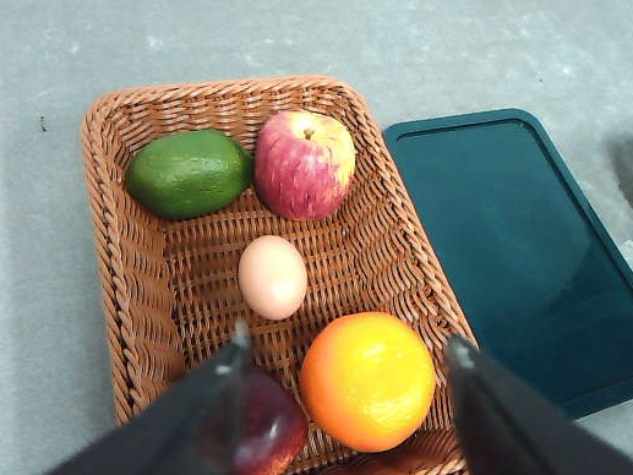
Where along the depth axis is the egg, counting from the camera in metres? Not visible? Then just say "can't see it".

0.348 metres

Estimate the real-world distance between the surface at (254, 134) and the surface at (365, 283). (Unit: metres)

0.145 metres

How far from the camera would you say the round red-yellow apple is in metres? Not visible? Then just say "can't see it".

0.360 metres

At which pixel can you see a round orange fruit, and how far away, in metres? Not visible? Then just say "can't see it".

(369, 381), 0.301 metres

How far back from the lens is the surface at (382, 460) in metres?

0.320 metres

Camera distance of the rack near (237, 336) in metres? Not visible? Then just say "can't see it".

can't see it

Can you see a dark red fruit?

yes

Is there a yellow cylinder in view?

no

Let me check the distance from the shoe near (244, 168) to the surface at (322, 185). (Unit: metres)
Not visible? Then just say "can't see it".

can't see it

